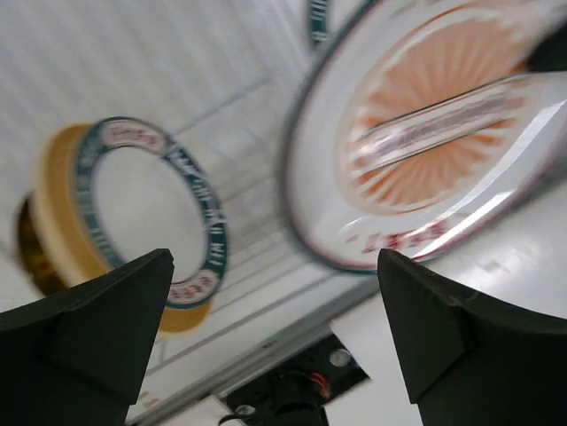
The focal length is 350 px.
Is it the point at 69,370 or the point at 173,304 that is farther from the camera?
the point at 173,304

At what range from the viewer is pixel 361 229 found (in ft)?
0.66

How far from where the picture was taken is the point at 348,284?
0.47 meters

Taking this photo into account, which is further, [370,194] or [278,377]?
[278,377]

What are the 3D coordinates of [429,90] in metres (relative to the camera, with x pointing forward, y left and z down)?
(0.160, -0.066, -0.059)

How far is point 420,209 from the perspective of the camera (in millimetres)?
212

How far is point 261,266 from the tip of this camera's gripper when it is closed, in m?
0.30

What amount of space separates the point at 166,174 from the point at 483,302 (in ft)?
1.04

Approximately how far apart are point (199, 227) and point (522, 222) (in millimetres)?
420

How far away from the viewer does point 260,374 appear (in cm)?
51.7

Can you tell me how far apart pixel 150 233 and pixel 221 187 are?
126 mm

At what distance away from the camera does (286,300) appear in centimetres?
47.3

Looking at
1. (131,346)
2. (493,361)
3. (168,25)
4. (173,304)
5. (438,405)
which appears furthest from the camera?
(168,25)

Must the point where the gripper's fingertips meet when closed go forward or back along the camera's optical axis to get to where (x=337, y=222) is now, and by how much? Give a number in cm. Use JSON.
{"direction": "forward", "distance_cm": 4.1}

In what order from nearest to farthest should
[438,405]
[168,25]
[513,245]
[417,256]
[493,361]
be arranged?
[493,361] → [438,405] → [417,256] → [168,25] → [513,245]

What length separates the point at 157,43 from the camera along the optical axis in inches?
13.60

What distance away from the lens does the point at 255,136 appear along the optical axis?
0.39 m

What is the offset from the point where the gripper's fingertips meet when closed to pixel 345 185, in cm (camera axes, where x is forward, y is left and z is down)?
(3.1, -3.7, -3.3)

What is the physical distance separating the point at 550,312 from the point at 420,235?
0.46 m

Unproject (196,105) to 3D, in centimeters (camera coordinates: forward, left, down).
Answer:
(37.0, 9.6, -12.1)

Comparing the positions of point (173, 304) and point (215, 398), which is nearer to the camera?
point (173, 304)

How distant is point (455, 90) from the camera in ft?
0.54

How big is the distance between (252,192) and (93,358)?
0.33 meters

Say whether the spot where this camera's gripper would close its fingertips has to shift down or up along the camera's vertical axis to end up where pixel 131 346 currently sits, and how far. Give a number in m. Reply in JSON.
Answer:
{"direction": "down", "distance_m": 0.026}

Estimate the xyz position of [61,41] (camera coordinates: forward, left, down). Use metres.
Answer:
(0.337, 0.220, -0.173)

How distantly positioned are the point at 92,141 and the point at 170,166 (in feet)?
0.31

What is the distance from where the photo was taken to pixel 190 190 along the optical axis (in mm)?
370
